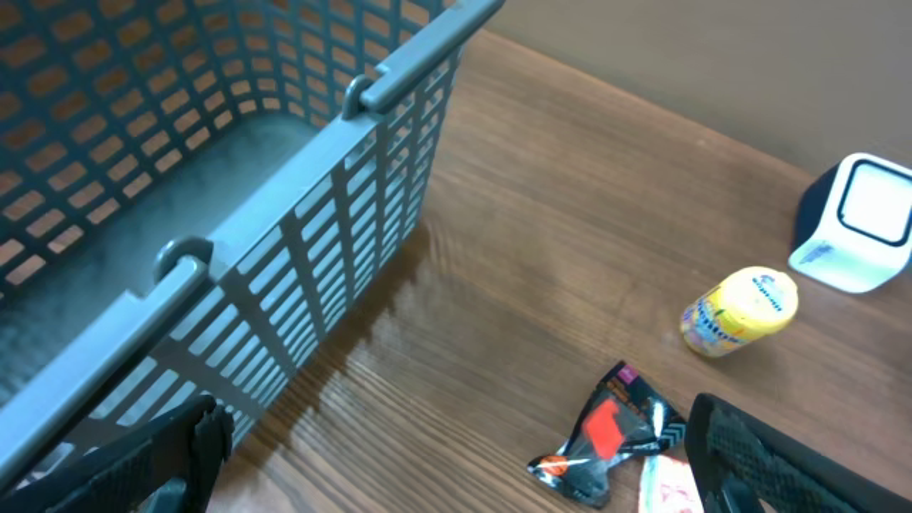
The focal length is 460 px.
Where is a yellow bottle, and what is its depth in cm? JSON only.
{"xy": [748, 307], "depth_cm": 38.5}
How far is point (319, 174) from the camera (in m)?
0.179
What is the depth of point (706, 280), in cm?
50.3
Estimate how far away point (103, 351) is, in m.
0.131
